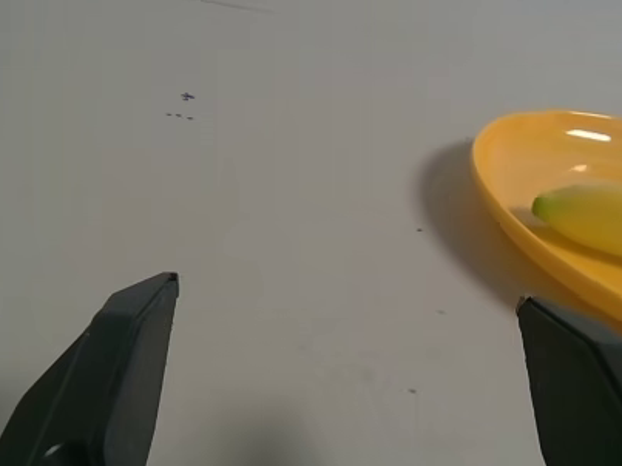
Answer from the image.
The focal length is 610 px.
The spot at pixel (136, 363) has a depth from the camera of 0.096 metres.
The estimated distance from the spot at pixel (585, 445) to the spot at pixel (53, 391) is 0.083 metres.
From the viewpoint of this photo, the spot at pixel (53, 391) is 0.085 metres away.
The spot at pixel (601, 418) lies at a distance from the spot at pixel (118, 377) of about 0.074 metres.
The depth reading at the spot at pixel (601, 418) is 0.093 metres.
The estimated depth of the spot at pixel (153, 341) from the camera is 0.106 metres.
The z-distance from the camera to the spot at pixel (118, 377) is 0.088 metres.
